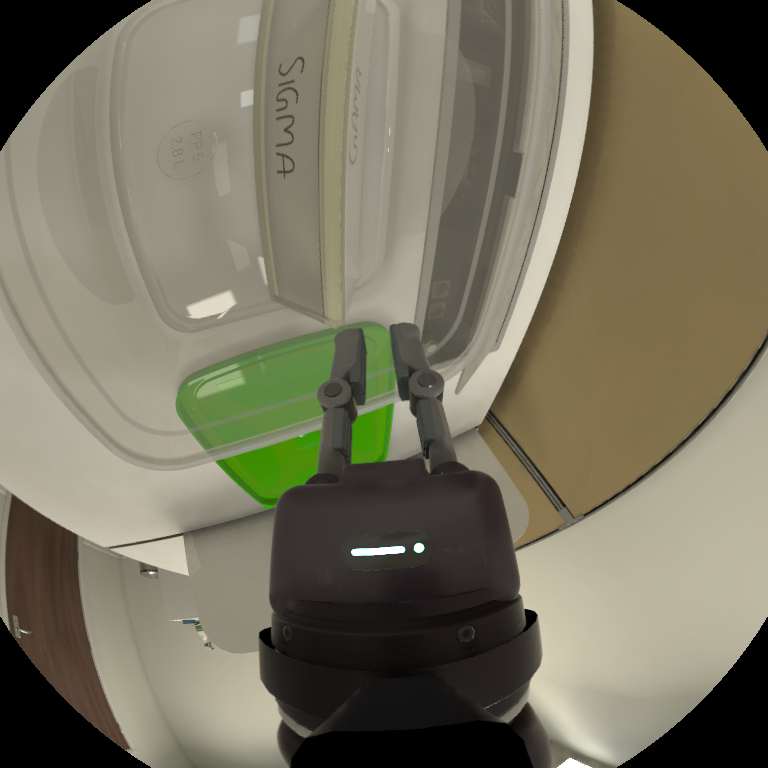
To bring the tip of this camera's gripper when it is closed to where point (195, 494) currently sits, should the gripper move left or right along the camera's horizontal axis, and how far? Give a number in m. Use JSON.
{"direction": "left", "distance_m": 0.220}

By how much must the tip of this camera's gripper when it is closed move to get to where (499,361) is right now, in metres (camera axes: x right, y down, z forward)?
(0.159, -0.017, 0.224)

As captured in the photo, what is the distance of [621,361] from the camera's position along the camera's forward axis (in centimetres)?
22.7

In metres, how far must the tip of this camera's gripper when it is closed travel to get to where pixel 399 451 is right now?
0.294

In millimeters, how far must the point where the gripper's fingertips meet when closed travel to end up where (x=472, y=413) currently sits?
339

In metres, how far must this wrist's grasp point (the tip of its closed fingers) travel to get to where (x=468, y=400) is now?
0.290

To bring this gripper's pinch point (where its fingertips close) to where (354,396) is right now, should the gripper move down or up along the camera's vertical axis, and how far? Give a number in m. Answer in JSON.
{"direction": "down", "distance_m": 0.018}

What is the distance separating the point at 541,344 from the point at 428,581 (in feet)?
1.238

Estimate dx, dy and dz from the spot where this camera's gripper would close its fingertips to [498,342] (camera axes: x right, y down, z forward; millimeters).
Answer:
(141, -37, 186)

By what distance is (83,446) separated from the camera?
0.129m

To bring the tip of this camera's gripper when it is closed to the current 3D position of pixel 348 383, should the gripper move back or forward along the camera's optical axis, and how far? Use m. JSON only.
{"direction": "back", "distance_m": 0.021}

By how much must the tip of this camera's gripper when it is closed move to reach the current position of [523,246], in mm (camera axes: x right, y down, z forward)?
(126, -108, 76)

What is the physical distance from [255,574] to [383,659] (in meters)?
0.375

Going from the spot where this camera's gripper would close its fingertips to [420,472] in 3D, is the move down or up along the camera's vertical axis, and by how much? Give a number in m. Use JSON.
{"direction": "down", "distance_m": 0.035}

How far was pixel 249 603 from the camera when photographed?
0.803ft

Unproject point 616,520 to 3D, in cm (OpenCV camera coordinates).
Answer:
(38.2, 22.4, 28.6)

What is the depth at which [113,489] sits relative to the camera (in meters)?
0.175

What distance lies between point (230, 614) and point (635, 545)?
618 millimetres

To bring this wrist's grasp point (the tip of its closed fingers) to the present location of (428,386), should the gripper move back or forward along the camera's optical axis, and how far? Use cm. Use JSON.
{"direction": "back", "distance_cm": 2.7}

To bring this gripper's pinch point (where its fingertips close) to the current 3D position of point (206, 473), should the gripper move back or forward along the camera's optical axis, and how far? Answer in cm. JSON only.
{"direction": "forward", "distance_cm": 11.2}
